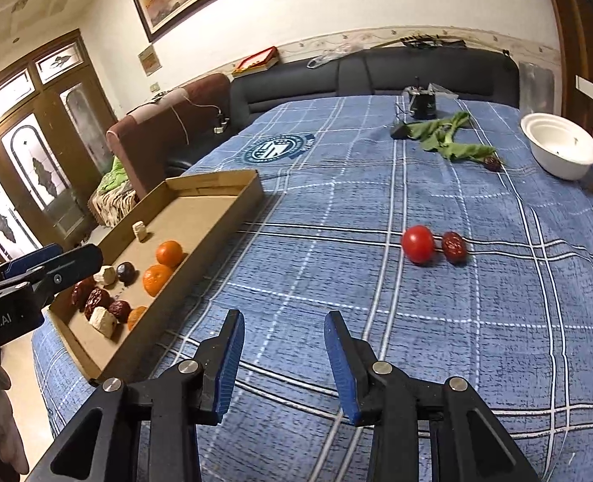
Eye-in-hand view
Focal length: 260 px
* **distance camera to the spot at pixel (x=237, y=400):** 15.4 centimetres.
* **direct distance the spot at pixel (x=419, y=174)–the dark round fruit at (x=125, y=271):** 38.2 centimetres.
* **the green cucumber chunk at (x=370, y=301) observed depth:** Green cucumber chunk not visible.
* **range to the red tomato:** 19.8 centimetres.
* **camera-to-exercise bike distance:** Not in this picture.
